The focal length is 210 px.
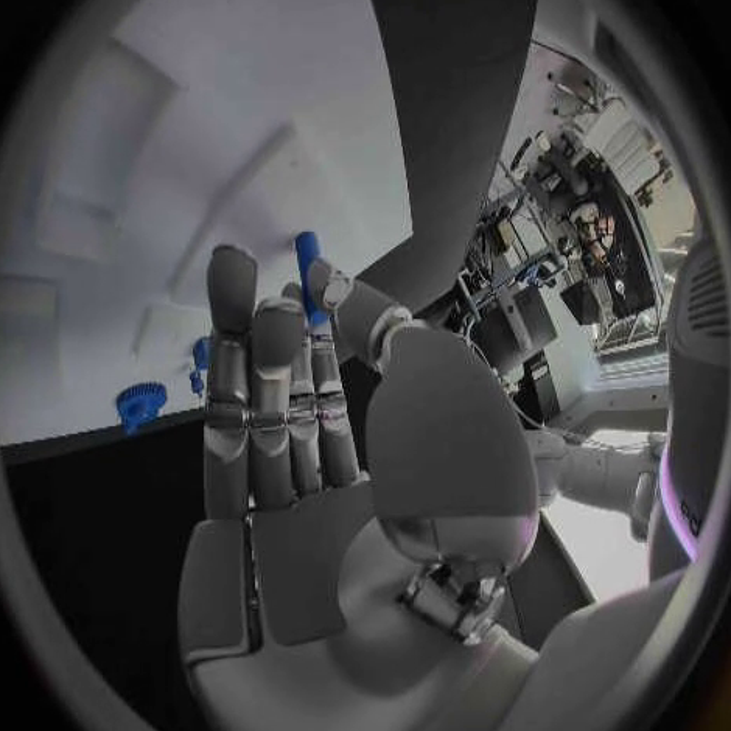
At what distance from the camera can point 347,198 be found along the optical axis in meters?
0.12

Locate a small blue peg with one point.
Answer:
(304, 263)

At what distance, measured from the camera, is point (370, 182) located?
0.393 ft

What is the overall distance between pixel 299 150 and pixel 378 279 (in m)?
0.20

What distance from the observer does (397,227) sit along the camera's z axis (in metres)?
0.18

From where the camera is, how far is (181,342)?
0.450 ft

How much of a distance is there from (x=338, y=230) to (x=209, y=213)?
9.3cm

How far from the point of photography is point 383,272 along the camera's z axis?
26.3cm

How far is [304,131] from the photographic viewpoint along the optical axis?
7.1 cm

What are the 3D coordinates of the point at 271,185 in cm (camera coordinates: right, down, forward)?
(-4.8, -7.4, 8.5)

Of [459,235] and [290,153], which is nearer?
[290,153]

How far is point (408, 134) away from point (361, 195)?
46 mm

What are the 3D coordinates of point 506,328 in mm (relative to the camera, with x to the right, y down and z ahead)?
(812, -166, 1046)

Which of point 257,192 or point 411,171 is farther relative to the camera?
point 411,171

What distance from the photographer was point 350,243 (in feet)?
0.55

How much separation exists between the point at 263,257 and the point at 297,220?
0.101ft

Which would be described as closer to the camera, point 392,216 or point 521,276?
point 392,216

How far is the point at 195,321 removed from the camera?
0.13 meters
